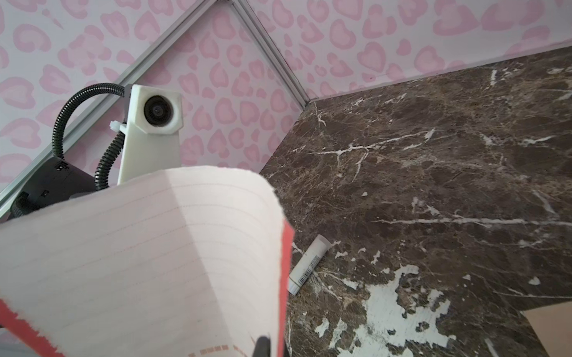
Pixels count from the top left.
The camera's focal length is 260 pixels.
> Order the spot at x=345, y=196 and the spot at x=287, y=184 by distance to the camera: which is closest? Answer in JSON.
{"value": "spot at x=345, y=196"}
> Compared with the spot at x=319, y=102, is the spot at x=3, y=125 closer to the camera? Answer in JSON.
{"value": true}
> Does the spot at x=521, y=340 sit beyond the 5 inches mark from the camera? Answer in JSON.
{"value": true}
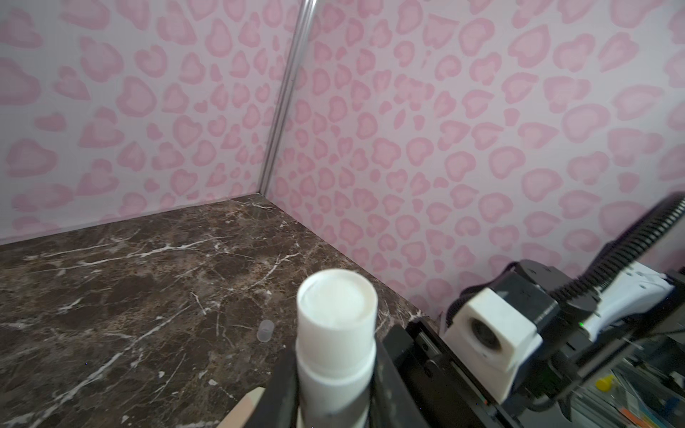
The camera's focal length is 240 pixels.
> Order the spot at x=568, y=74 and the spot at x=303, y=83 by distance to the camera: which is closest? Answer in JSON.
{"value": "spot at x=568, y=74"}
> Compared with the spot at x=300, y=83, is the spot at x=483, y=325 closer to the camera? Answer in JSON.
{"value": true}
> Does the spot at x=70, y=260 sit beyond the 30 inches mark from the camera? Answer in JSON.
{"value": false}
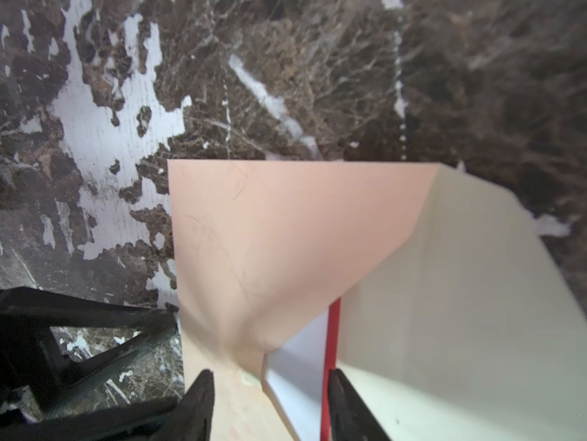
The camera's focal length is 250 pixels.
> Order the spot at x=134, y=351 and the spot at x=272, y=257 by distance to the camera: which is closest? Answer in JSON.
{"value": "spot at x=272, y=257"}
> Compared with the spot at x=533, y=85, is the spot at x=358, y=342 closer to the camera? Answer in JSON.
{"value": false}
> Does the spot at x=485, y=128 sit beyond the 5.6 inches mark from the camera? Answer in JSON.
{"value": false}
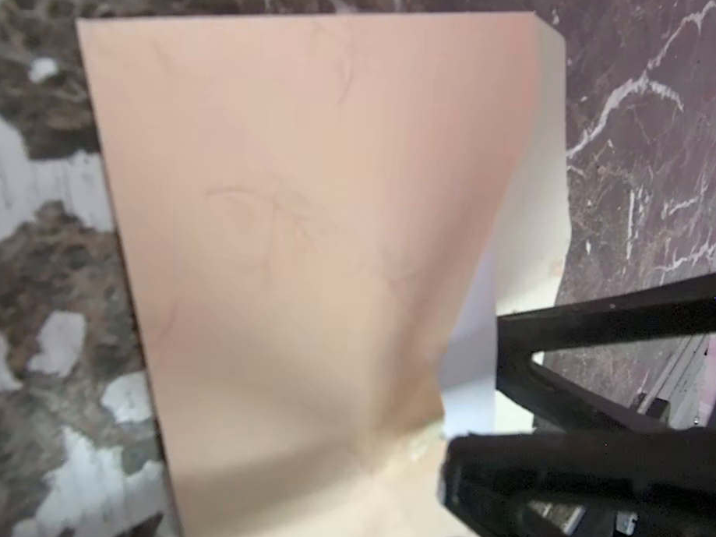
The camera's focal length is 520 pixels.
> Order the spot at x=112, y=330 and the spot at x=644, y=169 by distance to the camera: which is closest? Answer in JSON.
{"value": "spot at x=112, y=330"}
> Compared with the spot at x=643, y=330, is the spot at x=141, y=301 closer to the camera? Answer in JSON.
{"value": true}
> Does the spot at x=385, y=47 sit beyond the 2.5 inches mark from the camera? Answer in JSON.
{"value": true}
